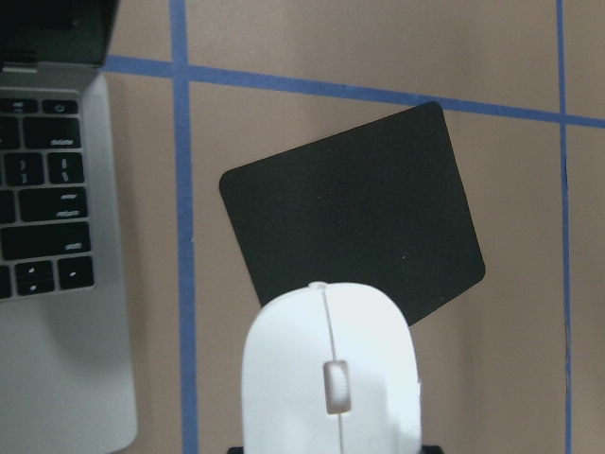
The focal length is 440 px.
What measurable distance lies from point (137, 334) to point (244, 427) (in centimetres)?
14.9

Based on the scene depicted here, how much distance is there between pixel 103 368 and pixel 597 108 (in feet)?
1.794

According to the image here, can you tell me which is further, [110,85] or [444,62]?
[444,62]

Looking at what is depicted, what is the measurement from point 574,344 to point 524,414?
101 mm

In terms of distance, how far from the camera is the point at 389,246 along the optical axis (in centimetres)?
34.8

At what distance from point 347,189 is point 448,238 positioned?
0.111m

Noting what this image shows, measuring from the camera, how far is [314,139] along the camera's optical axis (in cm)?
31.7

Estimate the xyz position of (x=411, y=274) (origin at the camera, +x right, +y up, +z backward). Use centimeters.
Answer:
(8.9, -3.8, -35.9)

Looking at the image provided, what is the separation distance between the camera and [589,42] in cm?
47.9

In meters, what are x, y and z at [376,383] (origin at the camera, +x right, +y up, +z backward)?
(0.024, -0.049, -0.140)

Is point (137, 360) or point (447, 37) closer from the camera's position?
point (137, 360)

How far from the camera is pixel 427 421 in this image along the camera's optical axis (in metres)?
0.369

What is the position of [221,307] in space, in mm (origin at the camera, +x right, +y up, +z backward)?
(-53, -51, -286)

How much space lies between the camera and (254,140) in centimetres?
29.6

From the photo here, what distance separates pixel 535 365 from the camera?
1.432 feet

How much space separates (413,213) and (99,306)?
0.241 m

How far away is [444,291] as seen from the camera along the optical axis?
377 millimetres

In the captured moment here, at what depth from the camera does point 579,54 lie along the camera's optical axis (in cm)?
47.0

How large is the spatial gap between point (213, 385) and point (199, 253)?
0.280 ft

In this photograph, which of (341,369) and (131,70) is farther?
(131,70)

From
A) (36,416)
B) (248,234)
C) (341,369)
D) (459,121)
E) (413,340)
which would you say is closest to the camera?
(341,369)

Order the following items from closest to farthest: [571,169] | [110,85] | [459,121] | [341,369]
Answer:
[341,369], [110,85], [459,121], [571,169]

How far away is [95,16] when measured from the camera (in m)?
0.184
